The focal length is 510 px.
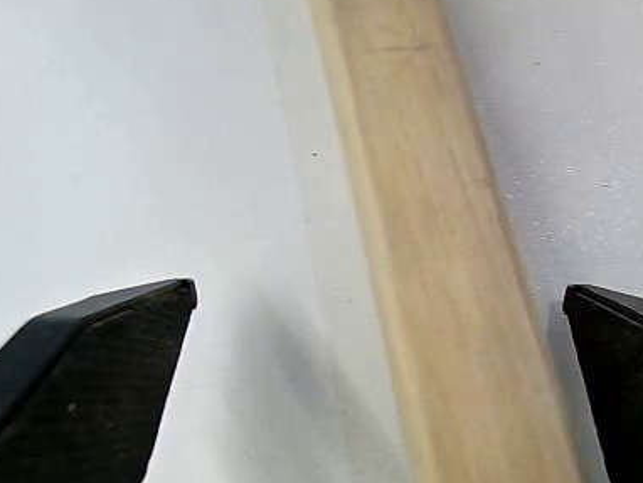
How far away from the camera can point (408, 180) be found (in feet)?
0.280

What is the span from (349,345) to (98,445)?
0.049 metres

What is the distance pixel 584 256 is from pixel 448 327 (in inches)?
1.78

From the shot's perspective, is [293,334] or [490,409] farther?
[293,334]

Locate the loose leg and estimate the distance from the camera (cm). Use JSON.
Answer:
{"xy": [426, 234], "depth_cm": 8.1}

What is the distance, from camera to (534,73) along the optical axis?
116 millimetres

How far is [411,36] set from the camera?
9.6 centimetres

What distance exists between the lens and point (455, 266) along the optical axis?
0.079 m

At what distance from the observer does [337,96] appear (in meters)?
0.096

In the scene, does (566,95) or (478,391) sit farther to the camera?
(566,95)

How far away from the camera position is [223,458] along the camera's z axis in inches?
4.10

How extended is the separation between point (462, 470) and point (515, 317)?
25mm

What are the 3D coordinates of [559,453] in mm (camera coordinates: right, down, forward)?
(34, 31, 69)

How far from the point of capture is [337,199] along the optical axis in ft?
0.385

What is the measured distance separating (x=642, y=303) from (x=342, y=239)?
0.061m

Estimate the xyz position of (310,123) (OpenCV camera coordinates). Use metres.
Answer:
(-0.002, -0.028, 0.125)

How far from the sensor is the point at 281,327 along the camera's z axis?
0.111 meters

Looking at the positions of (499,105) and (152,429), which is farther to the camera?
(499,105)
